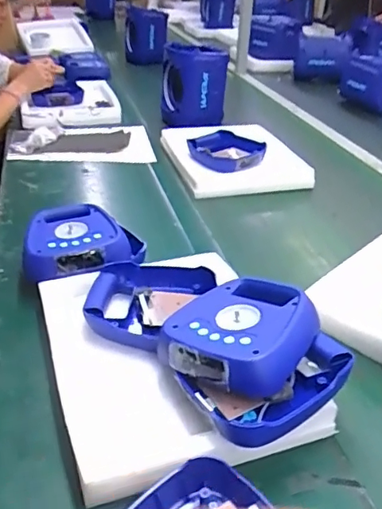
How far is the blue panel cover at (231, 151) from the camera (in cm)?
128.6
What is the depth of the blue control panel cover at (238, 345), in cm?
60.6
